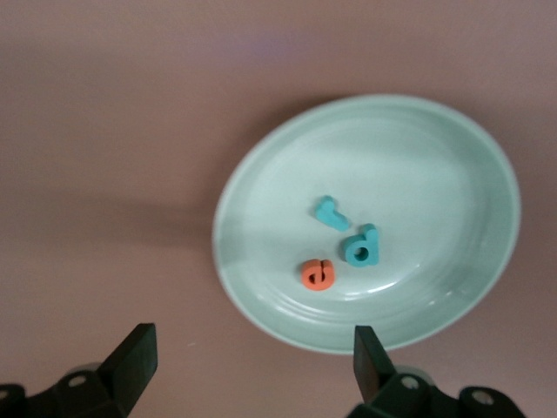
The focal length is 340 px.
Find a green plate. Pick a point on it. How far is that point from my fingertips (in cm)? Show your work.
Where the fingertips would meet: at (258, 333), depth ≈ 16.4 cm
Green plate: at (452, 157), depth ≈ 21.4 cm
Forward = object depth − fingertip depth = 21.4 − 16.4 = 5.0 cm
Right of the fingertips ≈ 12.1 cm
Down from the fingertips ≈ -9.4 cm
Straight-line distance = √(forward² + right² + down²) = √(5.0² + 12.1² + (-9.4)²) = 16.1 cm
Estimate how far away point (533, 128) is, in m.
0.22
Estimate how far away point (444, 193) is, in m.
0.23
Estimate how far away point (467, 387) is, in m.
0.10
